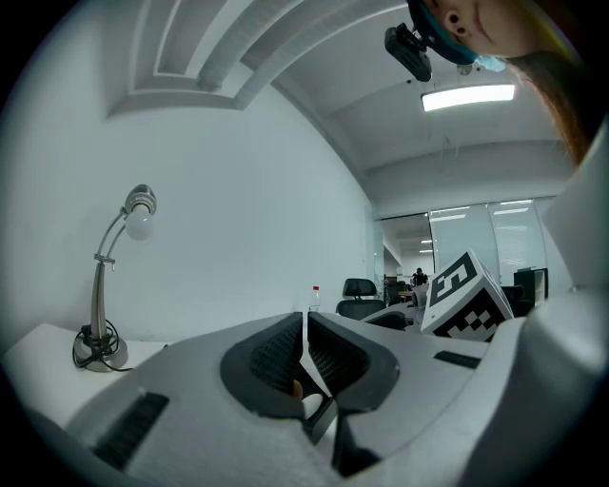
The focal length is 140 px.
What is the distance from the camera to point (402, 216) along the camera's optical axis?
218.1 centimetres

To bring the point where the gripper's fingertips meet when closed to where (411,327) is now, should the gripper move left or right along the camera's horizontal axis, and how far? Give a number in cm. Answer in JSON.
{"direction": "right", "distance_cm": 11.8}

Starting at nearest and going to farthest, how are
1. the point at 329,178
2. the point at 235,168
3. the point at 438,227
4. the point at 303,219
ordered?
the point at 235,168
the point at 303,219
the point at 329,178
the point at 438,227

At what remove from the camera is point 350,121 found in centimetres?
169.6

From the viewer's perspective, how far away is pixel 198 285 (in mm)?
430

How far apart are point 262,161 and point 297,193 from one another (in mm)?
286

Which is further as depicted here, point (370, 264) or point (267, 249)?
point (370, 264)

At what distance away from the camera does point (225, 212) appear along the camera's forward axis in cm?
52.9

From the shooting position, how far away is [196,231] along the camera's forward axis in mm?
441

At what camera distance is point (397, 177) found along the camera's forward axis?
225.5 cm

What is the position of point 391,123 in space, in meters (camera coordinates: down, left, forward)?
(-1.799, -1.296, 1.591)

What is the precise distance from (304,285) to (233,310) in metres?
0.444

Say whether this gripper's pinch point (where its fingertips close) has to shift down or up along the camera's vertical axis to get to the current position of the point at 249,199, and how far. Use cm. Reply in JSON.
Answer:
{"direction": "up", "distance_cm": 25.1}

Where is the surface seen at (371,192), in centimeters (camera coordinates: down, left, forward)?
(-95.9, -126.7, 252.4)

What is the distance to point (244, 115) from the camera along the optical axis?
587 mm

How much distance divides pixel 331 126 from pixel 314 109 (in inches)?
14.59

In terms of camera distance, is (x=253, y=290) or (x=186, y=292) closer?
(x=186, y=292)

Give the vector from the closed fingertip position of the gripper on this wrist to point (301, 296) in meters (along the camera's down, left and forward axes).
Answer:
(0.266, 0.032, 0.713)

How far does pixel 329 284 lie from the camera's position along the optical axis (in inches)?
42.12

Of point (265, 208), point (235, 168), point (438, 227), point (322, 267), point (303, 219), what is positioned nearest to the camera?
point (235, 168)

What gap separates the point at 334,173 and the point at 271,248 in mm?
1034

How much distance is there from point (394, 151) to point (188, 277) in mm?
3109

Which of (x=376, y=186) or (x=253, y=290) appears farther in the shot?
(x=376, y=186)

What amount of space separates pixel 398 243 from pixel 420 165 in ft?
8.195

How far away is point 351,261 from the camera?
1.421 meters

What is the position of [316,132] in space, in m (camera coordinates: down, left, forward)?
(-1.016, -0.103, 1.134)

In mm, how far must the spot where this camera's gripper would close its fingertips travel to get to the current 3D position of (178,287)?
518
